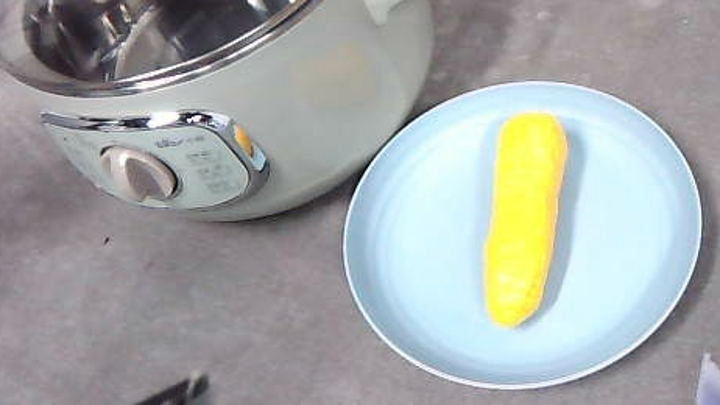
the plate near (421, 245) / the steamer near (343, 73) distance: 107 millimetres
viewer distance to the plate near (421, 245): 416 millimetres
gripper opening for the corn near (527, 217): 36 millimetres
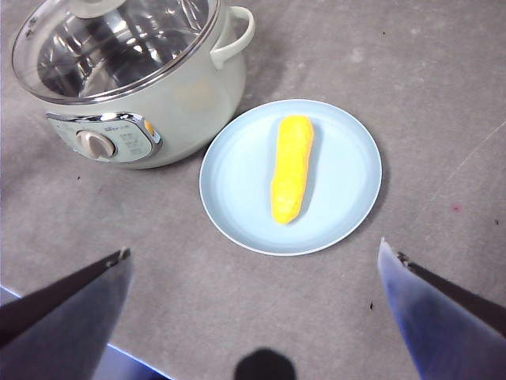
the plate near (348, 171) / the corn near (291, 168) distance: 69 millimetres
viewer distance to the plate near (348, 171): 397 millimetres
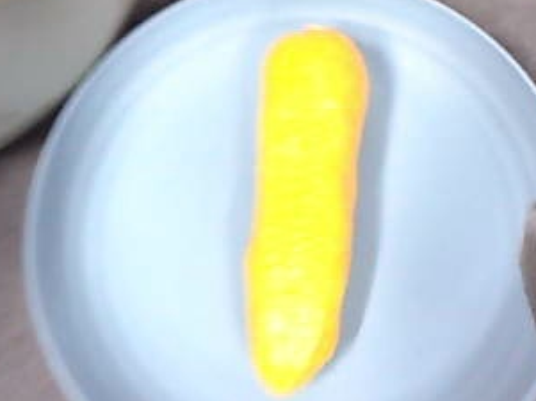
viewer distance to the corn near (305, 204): 274 millimetres
